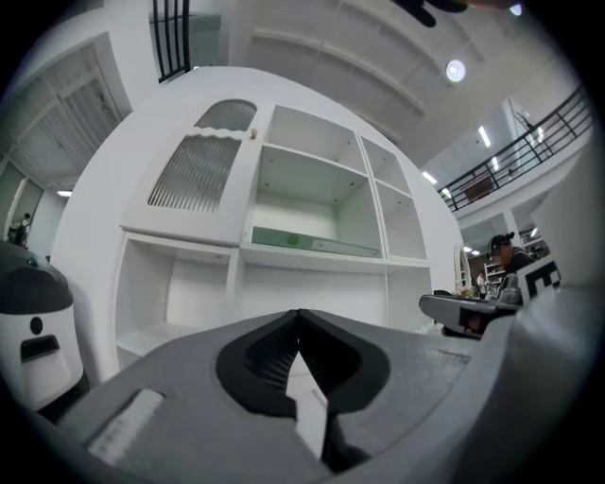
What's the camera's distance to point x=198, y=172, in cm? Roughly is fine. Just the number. 29
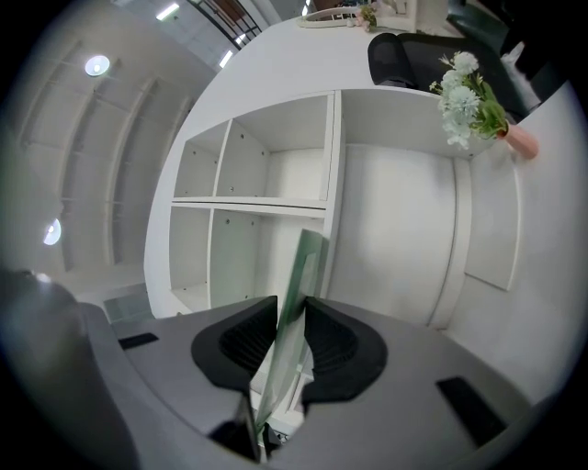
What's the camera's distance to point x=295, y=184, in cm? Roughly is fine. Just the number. 53
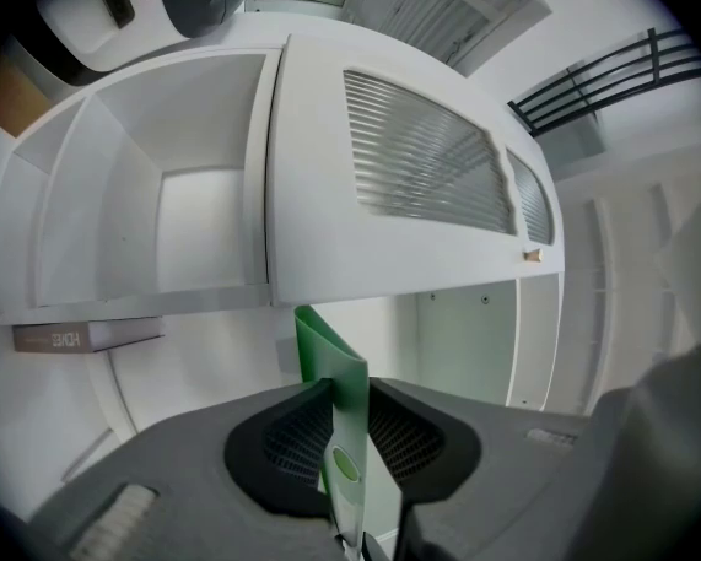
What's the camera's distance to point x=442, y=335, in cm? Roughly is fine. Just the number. 38
